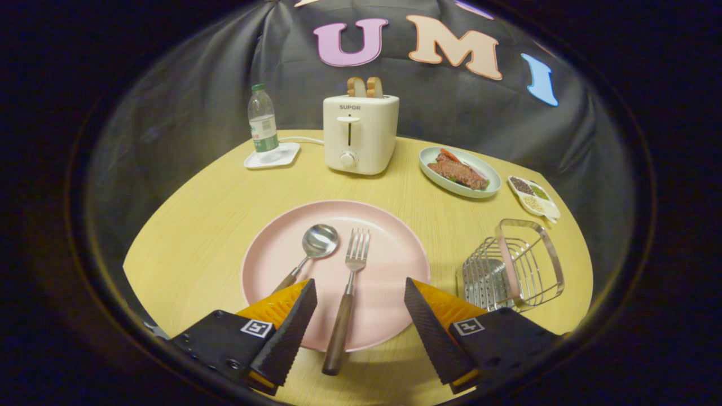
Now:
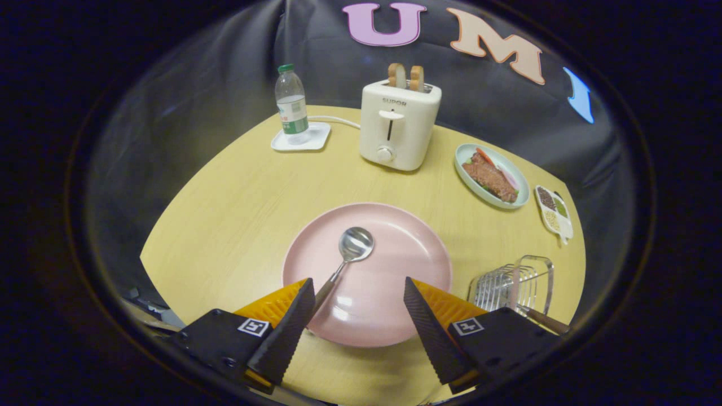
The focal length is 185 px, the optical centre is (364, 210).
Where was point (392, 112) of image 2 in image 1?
[349, 117]
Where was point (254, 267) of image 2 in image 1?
[222, 271]
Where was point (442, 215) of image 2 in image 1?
[411, 210]
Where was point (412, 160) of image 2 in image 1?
[374, 162]
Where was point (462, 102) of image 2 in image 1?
[425, 112]
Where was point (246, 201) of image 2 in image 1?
[218, 211]
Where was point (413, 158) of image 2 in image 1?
[375, 160]
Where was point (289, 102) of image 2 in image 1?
[259, 120]
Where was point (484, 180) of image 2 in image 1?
[450, 173]
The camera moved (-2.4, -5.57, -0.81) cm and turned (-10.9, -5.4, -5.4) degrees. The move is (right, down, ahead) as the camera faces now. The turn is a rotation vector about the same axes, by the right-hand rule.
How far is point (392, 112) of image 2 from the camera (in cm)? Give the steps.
Same point in image 1: (349, 117)
Lens distortion: too large to triangulate
Depth ≈ 24.3 cm
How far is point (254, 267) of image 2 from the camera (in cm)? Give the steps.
Same point in image 1: (222, 271)
Lens distortion: too large to triangulate
Depth ≈ 22.6 cm
